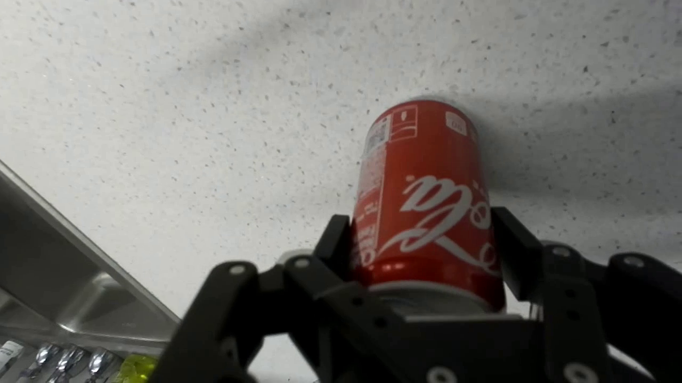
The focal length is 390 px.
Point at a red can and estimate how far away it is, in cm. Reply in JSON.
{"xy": [424, 257], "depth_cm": 12.1}
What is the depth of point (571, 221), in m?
0.21
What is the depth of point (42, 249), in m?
0.51
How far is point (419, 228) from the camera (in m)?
0.13
